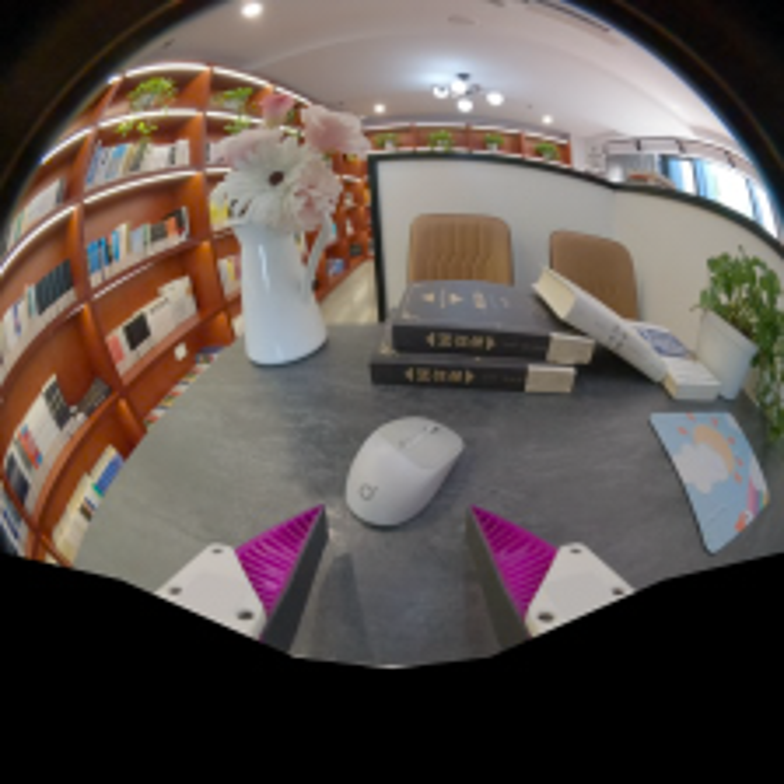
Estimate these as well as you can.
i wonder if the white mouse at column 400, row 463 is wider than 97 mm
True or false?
False
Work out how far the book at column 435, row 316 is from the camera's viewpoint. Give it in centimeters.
33.6
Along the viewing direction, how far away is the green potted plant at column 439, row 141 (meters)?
3.162
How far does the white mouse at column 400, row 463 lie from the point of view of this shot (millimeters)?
209
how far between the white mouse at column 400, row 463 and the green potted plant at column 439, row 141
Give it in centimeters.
465.4
